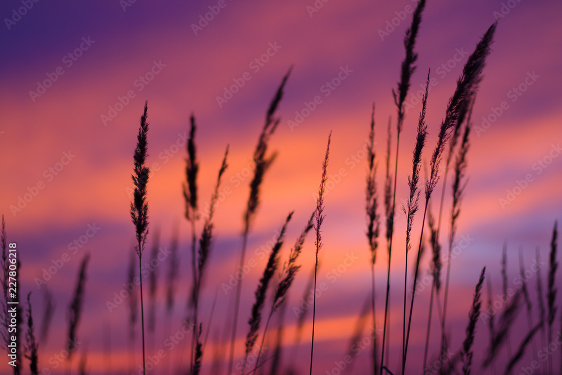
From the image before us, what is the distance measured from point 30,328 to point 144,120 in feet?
4.08

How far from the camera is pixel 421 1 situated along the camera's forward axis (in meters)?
3.05

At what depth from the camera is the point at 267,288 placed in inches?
100.0

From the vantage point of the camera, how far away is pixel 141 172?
95.3 inches

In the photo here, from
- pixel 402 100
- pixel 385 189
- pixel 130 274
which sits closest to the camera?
pixel 402 100

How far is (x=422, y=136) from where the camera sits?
95.3 inches

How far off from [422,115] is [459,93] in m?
0.29

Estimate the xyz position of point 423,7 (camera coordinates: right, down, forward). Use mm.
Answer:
(995, -1256, 3027)

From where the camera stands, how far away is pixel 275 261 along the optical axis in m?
2.54

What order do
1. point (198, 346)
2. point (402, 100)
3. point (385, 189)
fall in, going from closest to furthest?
point (198, 346), point (402, 100), point (385, 189)

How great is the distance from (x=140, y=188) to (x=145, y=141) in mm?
264

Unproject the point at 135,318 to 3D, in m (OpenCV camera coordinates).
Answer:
(-1.66, 1.50, 4.96)

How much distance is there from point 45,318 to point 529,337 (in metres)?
4.38

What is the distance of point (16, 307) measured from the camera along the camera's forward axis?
239cm

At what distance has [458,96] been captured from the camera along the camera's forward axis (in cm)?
249

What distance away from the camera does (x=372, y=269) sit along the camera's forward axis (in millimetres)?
3543

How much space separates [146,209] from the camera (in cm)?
249

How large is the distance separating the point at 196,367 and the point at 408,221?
1392mm

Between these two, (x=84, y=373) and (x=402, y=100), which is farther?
(x=84, y=373)

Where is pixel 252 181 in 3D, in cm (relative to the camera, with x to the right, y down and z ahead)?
(-21, -4, 321)

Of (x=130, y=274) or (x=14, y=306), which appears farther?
(x=130, y=274)

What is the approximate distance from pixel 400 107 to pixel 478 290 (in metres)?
1.33

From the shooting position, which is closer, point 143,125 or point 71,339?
point 143,125
